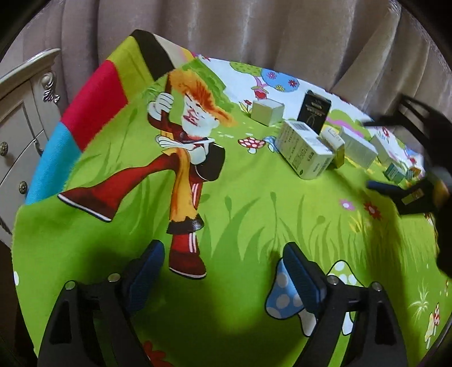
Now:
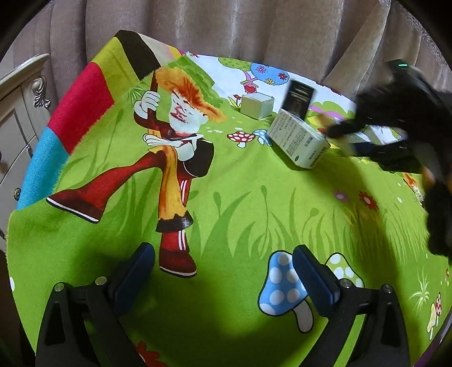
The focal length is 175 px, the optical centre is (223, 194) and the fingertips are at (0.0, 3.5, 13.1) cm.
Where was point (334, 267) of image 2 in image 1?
[338, 274]
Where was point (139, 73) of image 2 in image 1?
[154, 73]
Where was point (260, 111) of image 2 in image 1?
[271, 117]
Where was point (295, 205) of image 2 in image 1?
[303, 212]
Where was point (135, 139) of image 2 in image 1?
[148, 139]
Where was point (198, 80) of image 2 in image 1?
[210, 83]
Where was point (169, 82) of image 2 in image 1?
[183, 84]
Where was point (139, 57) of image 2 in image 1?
[154, 57]
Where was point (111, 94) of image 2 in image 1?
[125, 93]
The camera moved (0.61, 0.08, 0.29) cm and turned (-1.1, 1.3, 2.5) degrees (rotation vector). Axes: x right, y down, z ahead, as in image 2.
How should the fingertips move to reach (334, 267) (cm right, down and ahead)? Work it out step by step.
In image 1: (338, 274)
Lens distortion: too large to triangulate
Depth by eye ≈ 11.6 cm
Right of the camera ≈ 9.3 cm
Down from the camera ≈ 6.1 cm
Offset = (right, down, depth) - fingertips = (9.3, 6.1, 11.6) - (0.0, 3.5, 13.1) = (9.3, 2.6, -1.5) cm
Is that point where the fingertips would close? no
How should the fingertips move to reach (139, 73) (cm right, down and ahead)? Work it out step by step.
In image 1: (154, 73)
Lens distortion: too large to triangulate
Depth by eye ≈ 13.6 cm
Right of the camera ≈ -8.9 cm
Down from the camera ≈ -12.9 cm
Offset = (right, down, depth) - fingertips = (-8.9, -12.9, 13.6) - (0.0, 3.5, 13.1) = (-8.9, -16.4, 0.5) cm
Is that point where the fingertips would close? no
